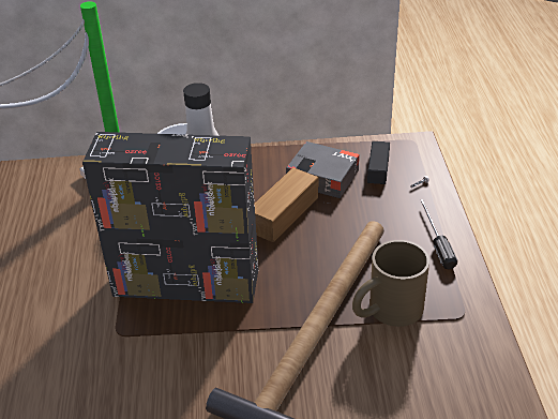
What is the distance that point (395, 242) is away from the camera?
3.147 feet

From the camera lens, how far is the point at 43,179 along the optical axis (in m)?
1.20

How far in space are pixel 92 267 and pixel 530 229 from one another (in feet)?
4.71

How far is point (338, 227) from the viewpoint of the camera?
1098 mm

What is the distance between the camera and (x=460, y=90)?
8.896 feet

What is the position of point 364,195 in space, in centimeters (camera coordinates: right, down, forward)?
(12.0, -1.9, 114.9)

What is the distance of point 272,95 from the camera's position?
5.257ft

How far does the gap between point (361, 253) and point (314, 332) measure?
0.14m

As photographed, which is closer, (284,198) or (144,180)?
(144,180)

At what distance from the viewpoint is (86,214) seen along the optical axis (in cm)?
113.8

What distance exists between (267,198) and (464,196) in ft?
4.30

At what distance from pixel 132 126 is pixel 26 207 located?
1.634ft

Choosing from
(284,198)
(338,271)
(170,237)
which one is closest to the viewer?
(170,237)

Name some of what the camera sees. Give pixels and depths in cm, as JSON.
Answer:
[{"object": "mug", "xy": [395, 292], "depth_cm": 92.5}, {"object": "block", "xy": [285, 203], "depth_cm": 108.2}, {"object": "box", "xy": [327, 167], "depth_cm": 115.1}]

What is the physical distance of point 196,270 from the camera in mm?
968

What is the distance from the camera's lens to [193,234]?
3.057 ft

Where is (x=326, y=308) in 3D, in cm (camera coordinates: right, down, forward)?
(5.5, 11.4, 95.3)

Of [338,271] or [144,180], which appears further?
[338,271]
